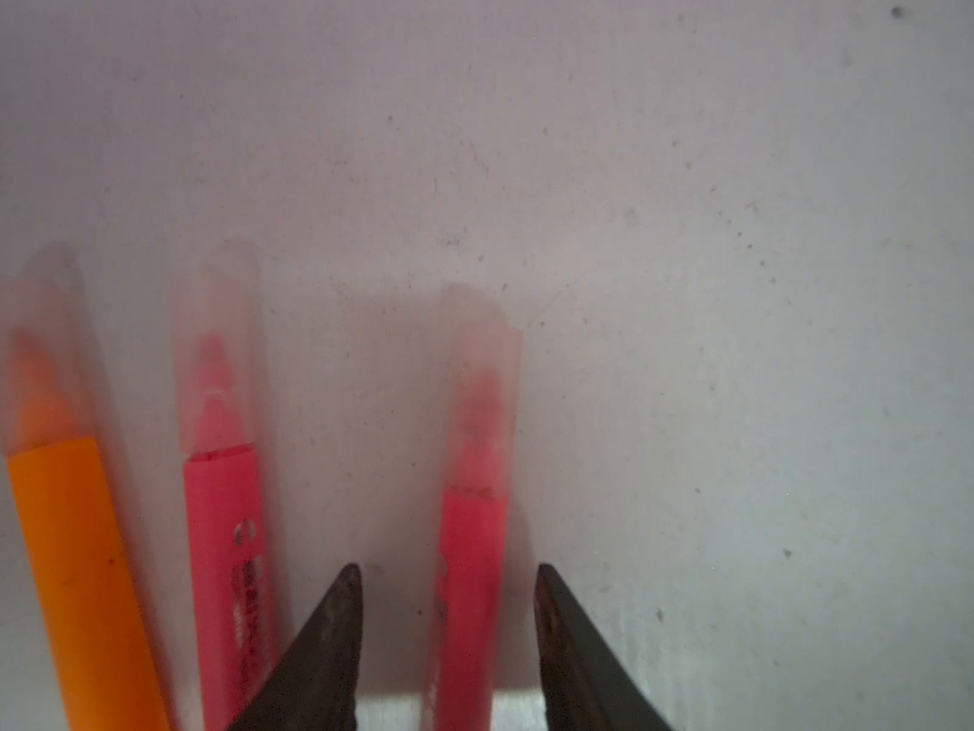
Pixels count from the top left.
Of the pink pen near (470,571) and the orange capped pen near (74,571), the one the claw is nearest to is the pink pen.
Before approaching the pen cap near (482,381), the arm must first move 0.01 m to the right and 0.04 m up.
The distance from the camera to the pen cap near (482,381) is 0.10 m.
